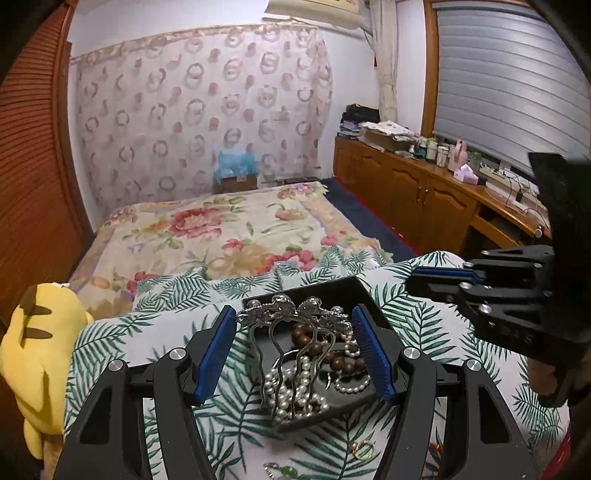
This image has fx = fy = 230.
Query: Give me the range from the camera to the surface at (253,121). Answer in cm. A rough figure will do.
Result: 170cm
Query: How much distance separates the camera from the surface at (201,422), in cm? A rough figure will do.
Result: 16cm
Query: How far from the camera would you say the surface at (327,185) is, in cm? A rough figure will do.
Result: 139cm
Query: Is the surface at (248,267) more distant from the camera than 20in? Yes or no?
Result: yes
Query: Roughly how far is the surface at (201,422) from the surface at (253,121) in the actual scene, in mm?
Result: 2015mm
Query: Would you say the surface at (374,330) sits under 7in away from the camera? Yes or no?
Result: yes
